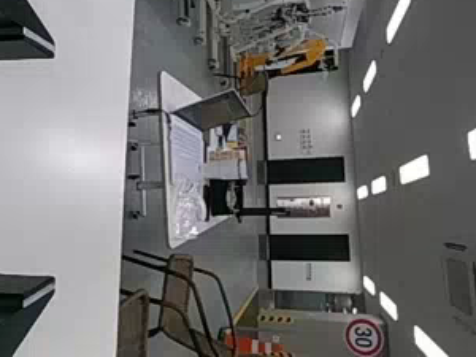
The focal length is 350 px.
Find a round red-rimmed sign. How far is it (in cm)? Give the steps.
Pixel: (362, 330)
Endpoints: (345, 337), (383, 337)
Apparent size = 383 − 345 = 38 px
Actual size ≈ 44.0 cm
Distance = focal length × actual size ÷ apparent size = 350 × 44.0 ÷ 38 = 405.3 cm
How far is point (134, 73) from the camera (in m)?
2.56
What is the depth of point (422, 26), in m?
4.33
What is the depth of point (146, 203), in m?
2.53
